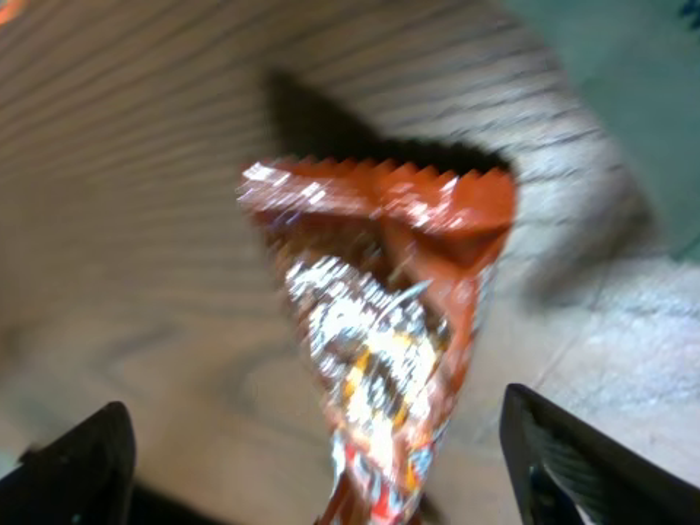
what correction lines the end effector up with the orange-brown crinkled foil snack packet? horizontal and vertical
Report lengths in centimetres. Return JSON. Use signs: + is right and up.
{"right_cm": 1.6, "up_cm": 3.7}
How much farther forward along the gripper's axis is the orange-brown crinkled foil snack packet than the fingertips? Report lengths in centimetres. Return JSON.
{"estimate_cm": 1.6}
